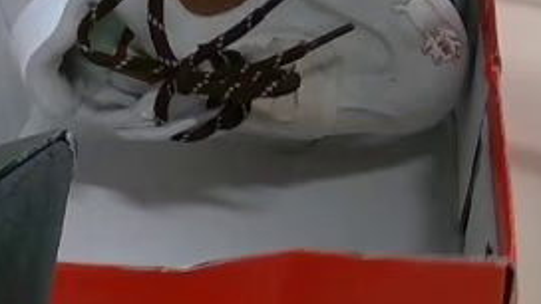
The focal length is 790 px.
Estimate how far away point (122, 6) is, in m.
0.269
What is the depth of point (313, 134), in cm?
27.0
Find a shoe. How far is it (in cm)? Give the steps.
Location: (333, 40)
Edges: (14, 30), (464, 30)
Size in pixels = 464 - 14 = 450 px
Physical size ≈ 15.2 cm
Distance = focal length × physical size / size in pixels = 790 × 15.2 / 450 = 26.7 cm
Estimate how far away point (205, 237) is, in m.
0.267
